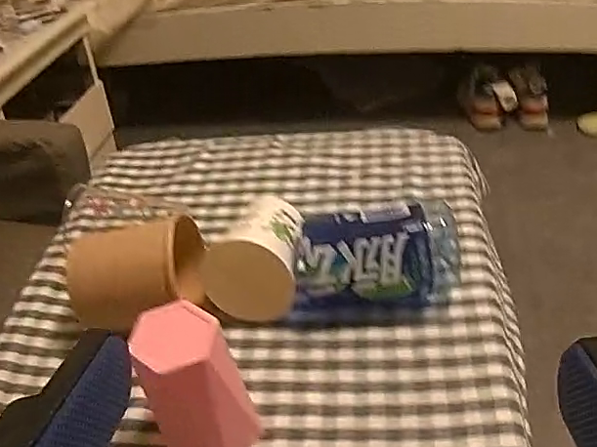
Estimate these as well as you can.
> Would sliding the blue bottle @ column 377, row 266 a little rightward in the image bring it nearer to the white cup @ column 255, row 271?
No.
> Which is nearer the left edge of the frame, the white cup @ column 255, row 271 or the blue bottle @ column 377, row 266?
The white cup.
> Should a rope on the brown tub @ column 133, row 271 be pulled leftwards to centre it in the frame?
No.
